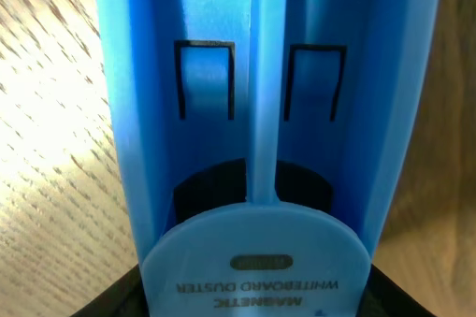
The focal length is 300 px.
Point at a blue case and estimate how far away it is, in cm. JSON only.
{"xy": [266, 80], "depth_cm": 5.4}
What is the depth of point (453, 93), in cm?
7.7
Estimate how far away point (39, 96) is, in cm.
6.8
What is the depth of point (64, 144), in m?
0.074
